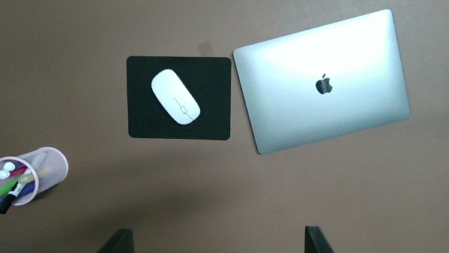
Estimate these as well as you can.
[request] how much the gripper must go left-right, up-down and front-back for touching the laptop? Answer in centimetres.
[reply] The laptop is 16.3 centimetres to the right, 10.4 centimetres up and 39.9 centimetres forward.
